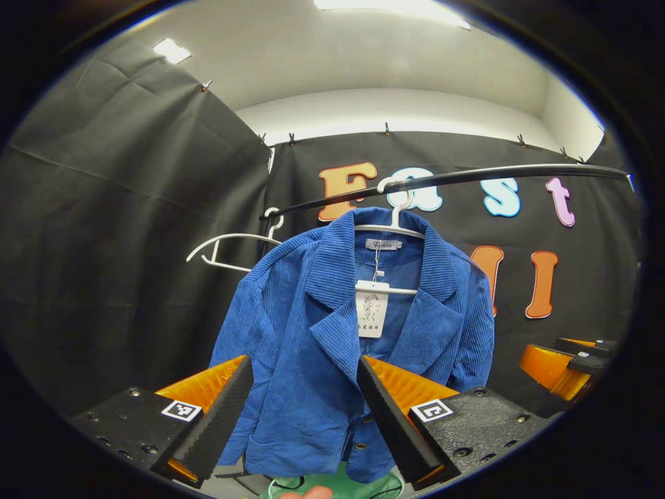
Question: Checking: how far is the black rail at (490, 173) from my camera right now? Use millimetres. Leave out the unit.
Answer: 232

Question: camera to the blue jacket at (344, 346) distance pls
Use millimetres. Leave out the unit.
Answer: 254

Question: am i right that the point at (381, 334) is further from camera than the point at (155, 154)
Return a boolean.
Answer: false

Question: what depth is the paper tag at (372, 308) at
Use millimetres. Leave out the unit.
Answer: 300

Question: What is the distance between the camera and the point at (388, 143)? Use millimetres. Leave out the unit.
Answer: 979

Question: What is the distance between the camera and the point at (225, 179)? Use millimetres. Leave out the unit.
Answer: 867

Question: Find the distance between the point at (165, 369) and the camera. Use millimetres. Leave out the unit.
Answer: 496

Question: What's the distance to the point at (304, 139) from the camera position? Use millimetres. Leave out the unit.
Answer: 1157

